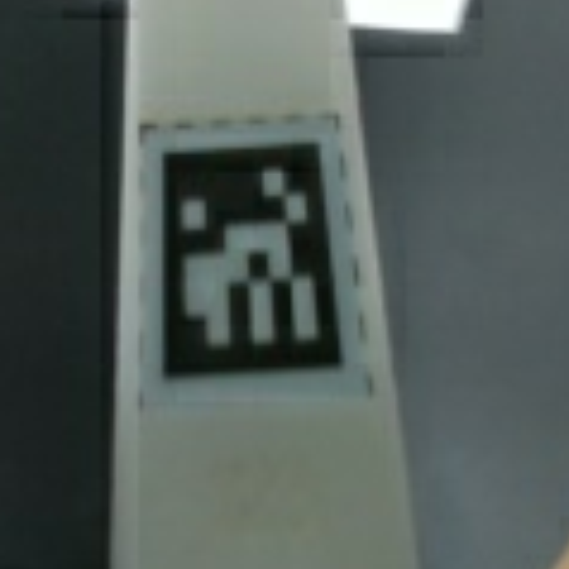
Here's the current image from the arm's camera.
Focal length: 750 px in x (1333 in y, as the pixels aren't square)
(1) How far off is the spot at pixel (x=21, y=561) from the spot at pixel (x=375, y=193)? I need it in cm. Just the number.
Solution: 23.7
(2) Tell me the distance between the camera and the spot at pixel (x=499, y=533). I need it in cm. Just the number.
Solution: 41.6
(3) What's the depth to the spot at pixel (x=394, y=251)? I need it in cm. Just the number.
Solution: 30.3
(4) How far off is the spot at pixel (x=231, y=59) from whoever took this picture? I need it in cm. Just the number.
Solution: 9.9
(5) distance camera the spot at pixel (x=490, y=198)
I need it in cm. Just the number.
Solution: 29.1
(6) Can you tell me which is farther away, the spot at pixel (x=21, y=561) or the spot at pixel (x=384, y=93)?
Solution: spot at pixel (x=21, y=561)
